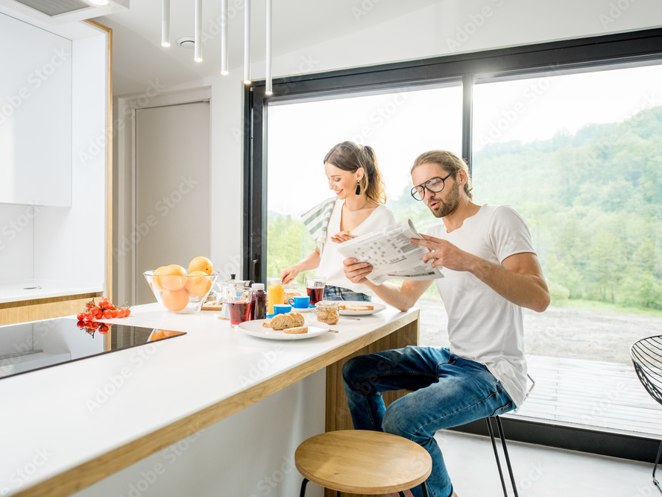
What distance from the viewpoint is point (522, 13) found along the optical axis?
9.09 feet

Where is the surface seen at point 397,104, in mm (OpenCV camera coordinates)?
(442, -959, 3203)

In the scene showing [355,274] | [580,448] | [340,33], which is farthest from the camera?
[340,33]

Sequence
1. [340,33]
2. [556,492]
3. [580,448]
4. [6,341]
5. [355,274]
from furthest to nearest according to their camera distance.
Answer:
1. [340,33]
2. [580,448]
3. [556,492]
4. [355,274]
5. [6,341]

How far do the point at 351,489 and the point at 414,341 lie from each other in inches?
39.1

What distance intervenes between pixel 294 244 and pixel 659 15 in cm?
251

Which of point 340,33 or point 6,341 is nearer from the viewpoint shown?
point 6,341

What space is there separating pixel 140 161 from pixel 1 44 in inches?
67.6

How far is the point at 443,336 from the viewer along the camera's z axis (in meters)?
3.05

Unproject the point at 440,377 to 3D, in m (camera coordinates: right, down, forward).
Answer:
(0.39, 0.46, 1.71)

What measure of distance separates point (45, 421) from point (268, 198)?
3.00 m

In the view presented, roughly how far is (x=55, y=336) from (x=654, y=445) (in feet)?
9.38

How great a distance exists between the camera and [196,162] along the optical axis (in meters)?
3.99

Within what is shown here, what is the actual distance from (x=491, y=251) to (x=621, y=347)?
1.48m

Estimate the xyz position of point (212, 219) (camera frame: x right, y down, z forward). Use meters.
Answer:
(-0.90, -0.23, 3.65)

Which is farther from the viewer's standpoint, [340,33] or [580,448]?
[340,33]

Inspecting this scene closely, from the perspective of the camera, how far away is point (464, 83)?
2.95 m

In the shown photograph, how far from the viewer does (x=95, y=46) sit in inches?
113

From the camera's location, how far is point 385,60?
123 inches

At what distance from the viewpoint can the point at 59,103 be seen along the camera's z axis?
9.37 feet

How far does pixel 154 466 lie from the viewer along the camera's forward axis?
1.07 metres

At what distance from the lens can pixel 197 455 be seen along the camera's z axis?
47.4 inches

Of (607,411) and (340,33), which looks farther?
(340,33)
